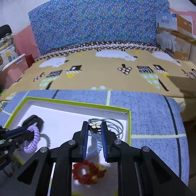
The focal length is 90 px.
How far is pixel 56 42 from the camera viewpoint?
3.325 ft

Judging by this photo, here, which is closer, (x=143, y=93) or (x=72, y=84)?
(x=143, y=93)

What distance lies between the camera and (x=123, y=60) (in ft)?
1.918

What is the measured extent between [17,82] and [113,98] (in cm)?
79.5

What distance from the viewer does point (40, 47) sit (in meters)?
1.041

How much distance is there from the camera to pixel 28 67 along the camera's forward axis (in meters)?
0.925

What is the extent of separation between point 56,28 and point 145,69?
118.6cm

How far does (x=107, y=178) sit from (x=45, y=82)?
1.654ft

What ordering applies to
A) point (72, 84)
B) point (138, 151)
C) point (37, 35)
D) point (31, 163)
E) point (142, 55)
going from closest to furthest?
point (31, 163) < point (138, 151) < point (72, 84) < point (142, 55) < point (37, 35)

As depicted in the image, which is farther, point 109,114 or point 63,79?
point 63,79

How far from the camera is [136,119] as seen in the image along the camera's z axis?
0.565 feet

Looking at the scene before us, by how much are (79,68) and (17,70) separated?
0.809 metres

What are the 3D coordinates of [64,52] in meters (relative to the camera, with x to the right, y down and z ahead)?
(-0.374, -0.511, 0.910)

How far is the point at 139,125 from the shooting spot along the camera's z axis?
0.161 meters

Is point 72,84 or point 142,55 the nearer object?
point 72,84

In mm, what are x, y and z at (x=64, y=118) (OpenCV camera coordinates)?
(-73, 44, 191)

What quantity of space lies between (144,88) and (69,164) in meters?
0.370

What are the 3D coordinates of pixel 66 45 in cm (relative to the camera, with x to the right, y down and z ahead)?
(-41.9, -71.6, 105.9)

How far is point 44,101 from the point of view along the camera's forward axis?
20.7cm

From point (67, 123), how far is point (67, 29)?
122.3cm

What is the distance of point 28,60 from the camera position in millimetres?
933

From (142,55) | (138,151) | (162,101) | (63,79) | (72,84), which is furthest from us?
(142,55)

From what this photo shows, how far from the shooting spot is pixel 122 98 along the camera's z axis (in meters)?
0.218
